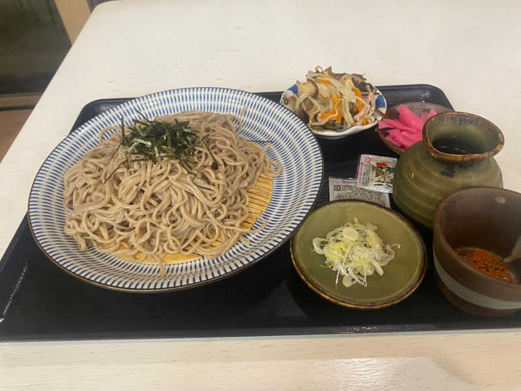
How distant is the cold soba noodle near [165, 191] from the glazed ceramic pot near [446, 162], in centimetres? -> 20.4 centimetres
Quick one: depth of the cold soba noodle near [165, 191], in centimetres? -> 34.5 centimetres
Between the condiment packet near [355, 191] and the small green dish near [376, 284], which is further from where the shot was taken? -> the condiment packet
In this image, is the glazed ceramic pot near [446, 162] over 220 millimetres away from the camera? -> yes
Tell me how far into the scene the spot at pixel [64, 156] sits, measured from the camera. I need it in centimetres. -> 38.2 centimetres
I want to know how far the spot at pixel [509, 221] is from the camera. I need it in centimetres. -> 30.5 centimetres
